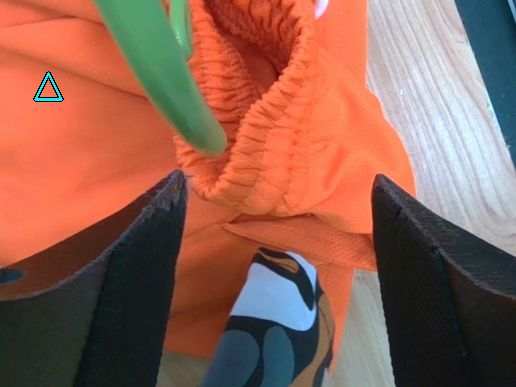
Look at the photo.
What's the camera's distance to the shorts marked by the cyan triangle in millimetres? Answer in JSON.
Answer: {"result_mm": 243}
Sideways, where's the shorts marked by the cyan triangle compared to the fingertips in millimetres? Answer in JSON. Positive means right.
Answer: {"right_mm": -114}
